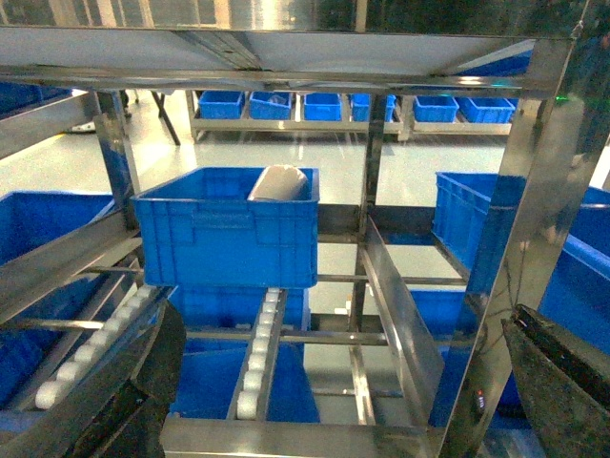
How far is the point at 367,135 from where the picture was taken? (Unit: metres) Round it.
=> Approximately 0.94 meters.
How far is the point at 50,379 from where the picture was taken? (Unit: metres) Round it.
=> Approximately 0.47 meters.
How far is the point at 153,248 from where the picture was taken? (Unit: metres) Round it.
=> Approximately 0.66 meters.
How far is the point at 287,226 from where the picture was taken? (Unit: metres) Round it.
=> Approximately 0.65 meters.
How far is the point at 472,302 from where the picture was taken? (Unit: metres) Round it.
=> Approximately 0.29 meters.
